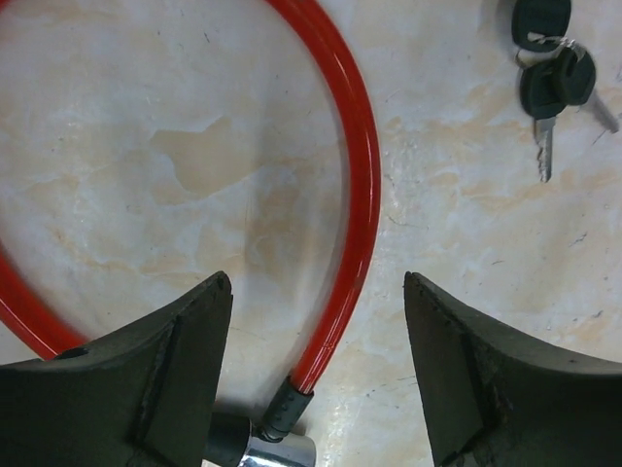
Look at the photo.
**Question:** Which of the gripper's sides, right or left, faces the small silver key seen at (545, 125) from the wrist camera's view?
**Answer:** Right.

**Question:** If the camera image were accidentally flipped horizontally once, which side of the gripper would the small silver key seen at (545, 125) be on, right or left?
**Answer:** Left.

